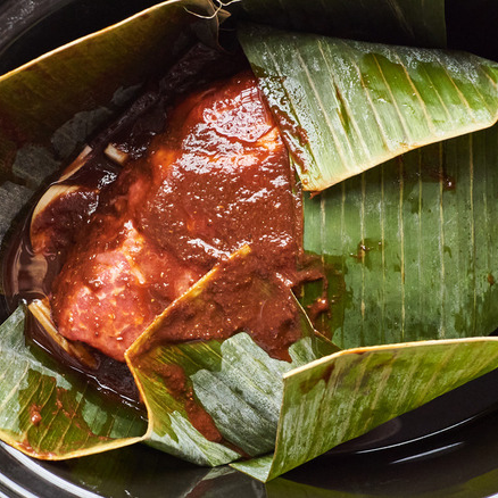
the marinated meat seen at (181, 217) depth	0.42 m
